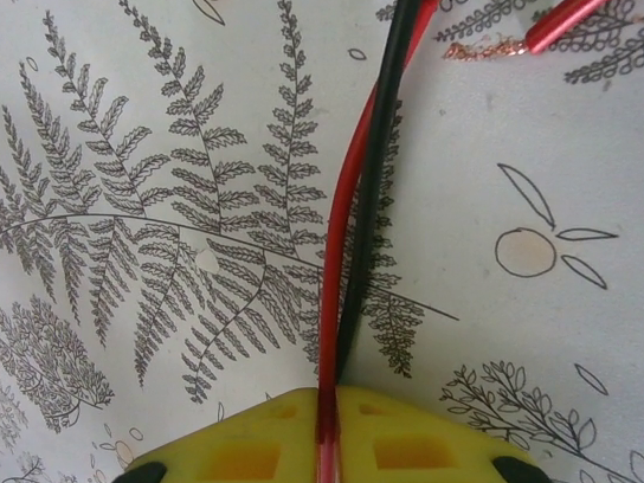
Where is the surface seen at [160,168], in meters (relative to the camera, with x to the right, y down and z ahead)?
(-0.037, -0.017, 0.106)

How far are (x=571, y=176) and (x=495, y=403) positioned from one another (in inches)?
1.56

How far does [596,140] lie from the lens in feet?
0.198

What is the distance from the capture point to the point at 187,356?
0.394 feet

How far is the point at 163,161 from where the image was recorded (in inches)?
4.13

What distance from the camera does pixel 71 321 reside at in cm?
14.7

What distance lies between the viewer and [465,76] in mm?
67

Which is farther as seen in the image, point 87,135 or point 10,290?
point 10,290

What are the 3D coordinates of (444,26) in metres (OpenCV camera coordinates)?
(0.018, -0.031, 0.066)

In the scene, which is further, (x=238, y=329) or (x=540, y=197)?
(x=238, y=329)

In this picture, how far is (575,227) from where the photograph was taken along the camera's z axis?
0.065m

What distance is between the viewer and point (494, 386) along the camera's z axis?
0.255 feet

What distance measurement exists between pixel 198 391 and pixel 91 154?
67mm

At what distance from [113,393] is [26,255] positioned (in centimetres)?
5.4

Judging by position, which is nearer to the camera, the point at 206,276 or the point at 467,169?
the point at 467,169

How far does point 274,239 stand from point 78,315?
0.284ft

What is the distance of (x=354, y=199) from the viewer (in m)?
0.081

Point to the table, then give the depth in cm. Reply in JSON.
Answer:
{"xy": [604, 340], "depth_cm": 6.7}
